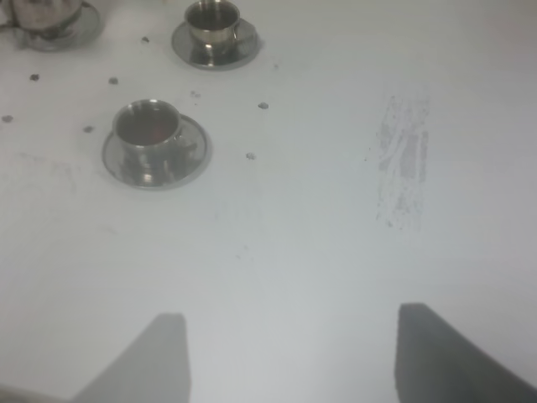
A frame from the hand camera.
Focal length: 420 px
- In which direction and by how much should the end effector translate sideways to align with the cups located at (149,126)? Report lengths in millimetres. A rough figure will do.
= left: 109
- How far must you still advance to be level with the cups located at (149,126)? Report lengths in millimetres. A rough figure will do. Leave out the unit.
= 292
